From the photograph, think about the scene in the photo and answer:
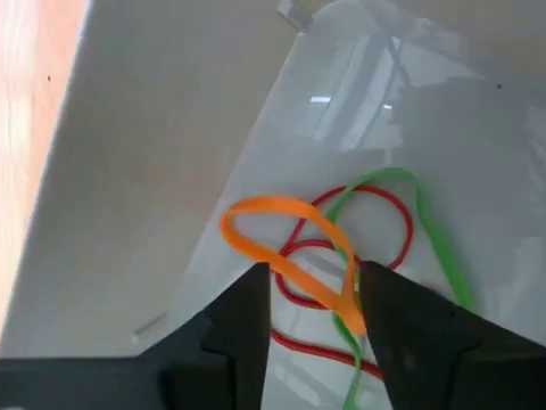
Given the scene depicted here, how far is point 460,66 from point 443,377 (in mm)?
95

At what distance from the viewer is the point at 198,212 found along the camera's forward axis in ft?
0.473

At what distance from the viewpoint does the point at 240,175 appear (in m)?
0.149

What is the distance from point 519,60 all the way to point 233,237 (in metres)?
0.115

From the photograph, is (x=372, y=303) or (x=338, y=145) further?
(x=338, y=145)

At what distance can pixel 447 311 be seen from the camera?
7.1 centimetres

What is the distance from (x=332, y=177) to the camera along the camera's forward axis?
0.444 feet

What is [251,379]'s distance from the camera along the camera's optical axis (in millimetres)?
74

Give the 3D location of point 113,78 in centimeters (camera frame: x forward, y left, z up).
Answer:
(7.8, 3.4, 2.7)

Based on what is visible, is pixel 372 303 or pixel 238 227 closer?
pixel 372 303

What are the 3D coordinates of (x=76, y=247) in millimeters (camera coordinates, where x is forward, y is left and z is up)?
(99, 53, -11)

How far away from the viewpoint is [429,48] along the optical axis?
11.7 centimetres

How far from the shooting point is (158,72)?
0.087m

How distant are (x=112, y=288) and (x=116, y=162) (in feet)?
0.171

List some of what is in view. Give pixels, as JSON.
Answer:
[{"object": "red band", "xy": [308, 284]}, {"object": "orange band", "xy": [287, 246]}]

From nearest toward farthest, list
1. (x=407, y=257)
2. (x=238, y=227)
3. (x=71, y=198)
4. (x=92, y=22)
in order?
1. (x=92, y=22)
2. (x=71, y=198)
3. (x=407, y=257)
4. (x=238, y=227)

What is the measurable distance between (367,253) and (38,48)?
0.585 ft

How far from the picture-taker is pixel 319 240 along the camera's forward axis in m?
0.141
